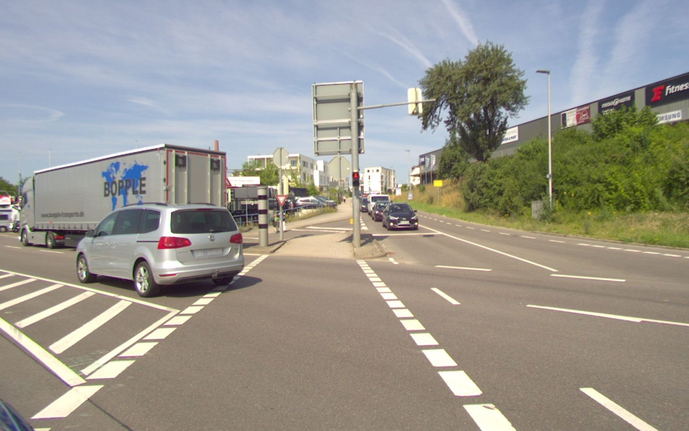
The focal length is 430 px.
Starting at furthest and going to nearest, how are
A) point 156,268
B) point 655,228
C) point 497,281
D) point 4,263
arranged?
point 655,228 → point 4,263 → point 497,281 → point 156,268

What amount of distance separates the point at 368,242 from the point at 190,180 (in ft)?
24.4

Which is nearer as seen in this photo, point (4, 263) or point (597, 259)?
point (597, 259)

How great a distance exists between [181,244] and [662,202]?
22725mm

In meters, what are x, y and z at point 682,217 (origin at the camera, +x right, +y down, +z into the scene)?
(14.31, 0.07, 17.93)

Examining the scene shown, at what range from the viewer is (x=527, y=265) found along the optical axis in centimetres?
1172

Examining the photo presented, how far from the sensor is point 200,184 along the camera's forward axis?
604 inches

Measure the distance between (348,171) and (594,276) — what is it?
9339 mm

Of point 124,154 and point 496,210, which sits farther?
point 496,210

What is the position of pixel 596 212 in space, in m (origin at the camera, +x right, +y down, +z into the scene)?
(13.56, -0.15, 22.92)

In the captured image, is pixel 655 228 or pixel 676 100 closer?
pixel 655 228

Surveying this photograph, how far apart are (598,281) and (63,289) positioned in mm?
11300

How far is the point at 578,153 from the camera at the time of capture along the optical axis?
2548cm

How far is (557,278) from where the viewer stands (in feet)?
31.7

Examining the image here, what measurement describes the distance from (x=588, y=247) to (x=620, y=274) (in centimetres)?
633

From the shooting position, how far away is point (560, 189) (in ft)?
80.6

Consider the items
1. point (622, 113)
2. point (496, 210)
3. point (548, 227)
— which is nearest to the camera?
point (548, 227)

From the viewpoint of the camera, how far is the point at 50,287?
9523 millimetres

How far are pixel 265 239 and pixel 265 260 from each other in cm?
40

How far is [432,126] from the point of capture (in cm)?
4510

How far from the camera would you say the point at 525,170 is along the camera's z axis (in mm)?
29584

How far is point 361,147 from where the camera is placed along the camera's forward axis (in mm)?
16542

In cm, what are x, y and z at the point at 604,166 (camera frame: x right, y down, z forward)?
(1507, -277, 2457)
